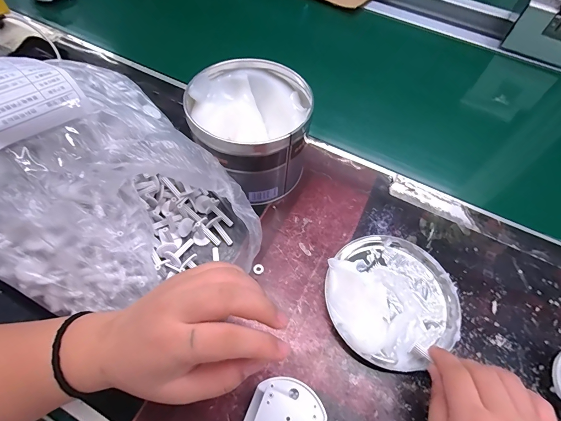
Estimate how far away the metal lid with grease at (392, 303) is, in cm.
29.9
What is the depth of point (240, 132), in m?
0.300
